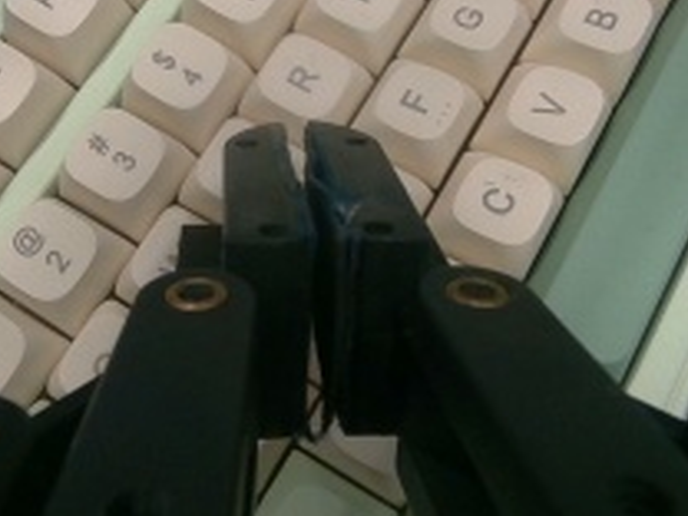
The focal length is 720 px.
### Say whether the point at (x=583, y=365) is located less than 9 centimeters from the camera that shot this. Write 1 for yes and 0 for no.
1

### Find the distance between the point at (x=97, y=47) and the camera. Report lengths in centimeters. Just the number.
12.3

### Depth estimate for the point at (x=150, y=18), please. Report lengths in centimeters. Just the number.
12.7

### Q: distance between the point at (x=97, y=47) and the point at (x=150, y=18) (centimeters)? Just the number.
1.2

